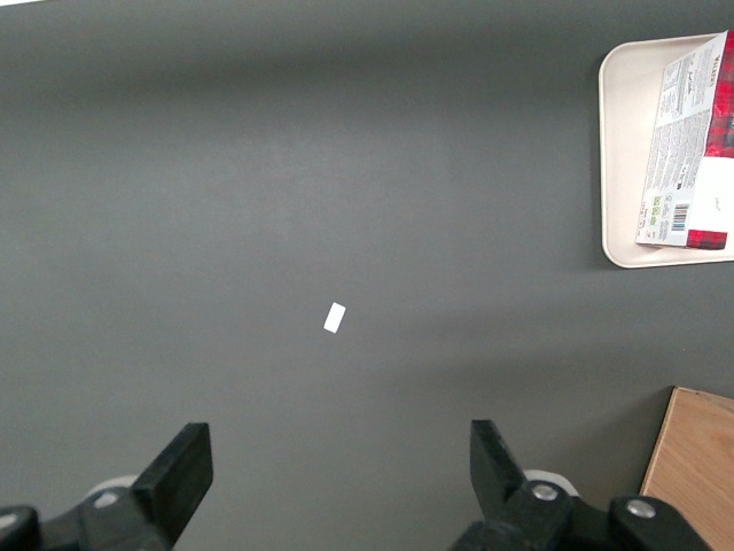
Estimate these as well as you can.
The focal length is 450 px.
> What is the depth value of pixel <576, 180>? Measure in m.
0.541 m
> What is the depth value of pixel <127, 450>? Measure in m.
0.620 m
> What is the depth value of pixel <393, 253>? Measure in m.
0.563 m
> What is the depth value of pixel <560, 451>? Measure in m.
0.594 m
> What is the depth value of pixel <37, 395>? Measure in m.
0.608 m
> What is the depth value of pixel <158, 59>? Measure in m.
0.539 m
